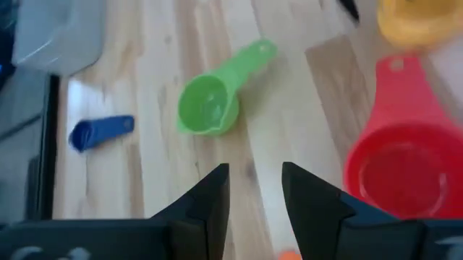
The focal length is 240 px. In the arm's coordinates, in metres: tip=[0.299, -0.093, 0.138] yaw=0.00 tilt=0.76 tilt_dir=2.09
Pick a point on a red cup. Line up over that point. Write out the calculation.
Red cup: pixel (404, 165)
Where the gripper would land: (305, 188)
Offset right in the image ~ 0.086 m
Offset up in the image ~ 0.016 m
Image right, in the arm's axes = (cos(yaw), sin(yaw)) = (cos(0.00), sin(0.00)) = (1.000, 0.000)
Image up, in the arm's axes = (-sin(yaw), cos(yaw)) = (0.000, 1.000)
Move = offset right * image right + offset up * image up = 0.086 * (1.000, 0.000) + 0.016 * (0.000, 1.000) = (0.086, 0.016) m
New position = tip + move = (0.299, -0.093) + (0.086, 0.016) = (0.385, -0.077) m
Distance to move = sqrt(0.086**2 + 0.016**2) = 0.087 m
Lined up to begin with (within 0.02 m)? 0.087 >= 0.02, so no
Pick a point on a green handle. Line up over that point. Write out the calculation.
Green handle: pixel (256, 54)
Where the gripper would land: (305, 188)
Offset right in the image ~ -0.034 m
Offset up in the image ~ 0.142 m
Image right, in the arm's axes = (cos(yaw), sin(yaw)) = (cos(0.00), sin(0.00)) = (1.000, 0.000)
Image up, in the arm's axes = (-sin(yaw), cos(yaw)) = (0.000, 1.000)
Move = offset right * image right + offset up * image up = -0.034 * (1.000, 0.000) + 0.142 * (0.000, 1.000) = (-0.034, 0.142) m
New position = tip + move = (0.299, -0.093) + (-0.034, 0.142) = (0.265, 0.049) m
Distance to move = sqrt((-0.034)**2 + 0.142**2) = 0.146 m
Lined up to begin with (within 0.02 m)? 0.146 >= 0.02, so no
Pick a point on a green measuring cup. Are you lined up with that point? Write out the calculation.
Green measuring cup: pixel (207, 102)
Where the gripper would land: (305, 188)
Offset right in the image ~ -0.110 m
Offset up in the image ~ 0.110 m
Image right, in the arm's axes = (cos(yaw), sin(yaw)) = (cos(0.00), sin(0.00)) = (1.000, 0.000)
Image up, in the arm's axes = (-sin(yaw), cos(yaw)) = (0.000, 1.000)
Move = offset right * image right + offset up * image up = -0.110 * (1.000, 0.000) + 0.110 * (0.000, 1.000) = (-0.110, 0.110) m
New position = tip + move = (0.299, -0.093) + (-0.110, 0.110) = (0.189, 0.017) m
Distance to move = sqrt((-0.110)**2 + 0.110**2) = 0.156 m
Lined up (within 0.02 m)? 0.156 >= 0.02, so no
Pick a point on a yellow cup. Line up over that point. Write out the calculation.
Yellow cup: pixel (418, 22)
Where the gripper would land: (305, 188)
Offset right in the image ~ 0.114 m
Offset up in the image ~ 0.138 m
Image right, in the arm's axes = (cos(yaw), sin(yaw)) = (cos(0.00), sin(0.00)) = (1.000, 0.000)
Image up, in the arm's axes = (-sin(yaw), cos(yaw)) = (0.000, 1.000)
Move = offset right * image right + offset up * image up = 0.114 * (1.000, 0.000) + 0.138 * (0.000, 1.000) = (0.114, 0.138) m
New position = tip + move = (0.299, -0.093) + (0.114, 0.138) = (0.413, 0.045) m
Distance to move = sqrt(0.114**2 + 0.138**2) = 0.179 m
Lined up to begin with (within 0.02 m)? 0.179 >= 0.02, so no
